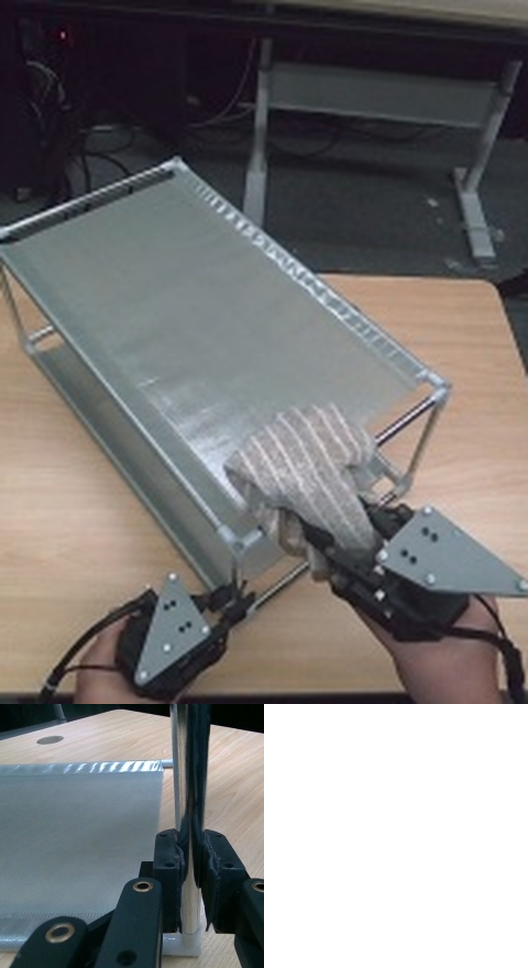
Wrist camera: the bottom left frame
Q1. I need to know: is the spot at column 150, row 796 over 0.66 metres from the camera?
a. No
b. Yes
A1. a

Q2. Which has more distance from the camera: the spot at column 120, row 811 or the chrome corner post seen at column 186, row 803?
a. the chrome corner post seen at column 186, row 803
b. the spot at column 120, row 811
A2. b

